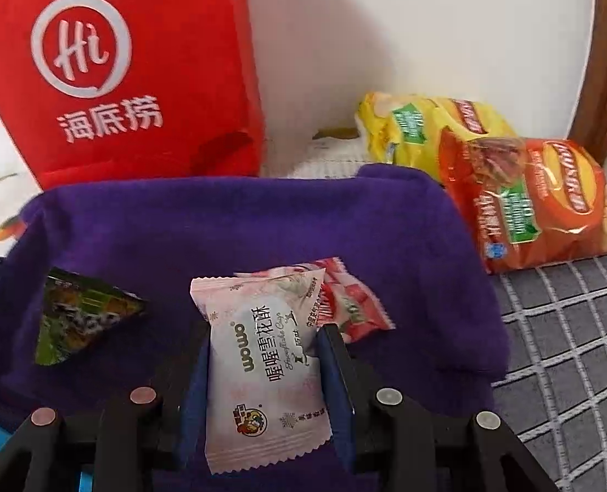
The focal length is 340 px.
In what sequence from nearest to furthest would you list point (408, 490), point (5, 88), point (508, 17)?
1. point (408, 490)
2. point (5, 88)
3. point (508, 17)

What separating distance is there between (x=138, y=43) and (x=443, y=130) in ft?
0.790

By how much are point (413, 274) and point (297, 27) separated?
0.259m

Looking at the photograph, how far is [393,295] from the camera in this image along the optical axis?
0.204 meters

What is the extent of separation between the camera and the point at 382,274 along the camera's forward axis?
0.704 feet

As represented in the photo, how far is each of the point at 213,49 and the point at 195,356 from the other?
0.190 m

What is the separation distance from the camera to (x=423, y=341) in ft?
0.592

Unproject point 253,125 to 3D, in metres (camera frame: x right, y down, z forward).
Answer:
(-0.039, -0.096, 0.256)

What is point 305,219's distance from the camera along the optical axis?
242 mm

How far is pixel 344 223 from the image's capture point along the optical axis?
238 mm

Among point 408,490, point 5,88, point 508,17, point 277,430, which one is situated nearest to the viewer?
point 408,490

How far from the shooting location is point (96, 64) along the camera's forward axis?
7.01 inches

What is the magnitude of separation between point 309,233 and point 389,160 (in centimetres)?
9.1

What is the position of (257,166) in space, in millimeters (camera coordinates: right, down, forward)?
(-38, -66, 275)

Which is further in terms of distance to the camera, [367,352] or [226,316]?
[367,352]

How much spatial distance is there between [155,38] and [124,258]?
164 mm

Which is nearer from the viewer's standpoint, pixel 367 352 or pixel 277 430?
pixel 277 430

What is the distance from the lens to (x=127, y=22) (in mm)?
160

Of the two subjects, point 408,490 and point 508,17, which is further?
point 508,17

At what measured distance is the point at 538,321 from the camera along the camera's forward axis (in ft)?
0.621

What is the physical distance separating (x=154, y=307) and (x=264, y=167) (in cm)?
17.0

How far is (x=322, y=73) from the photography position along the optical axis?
1.070 feet

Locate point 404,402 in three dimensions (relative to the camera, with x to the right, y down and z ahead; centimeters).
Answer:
(2.7, 3.9, 7.7)
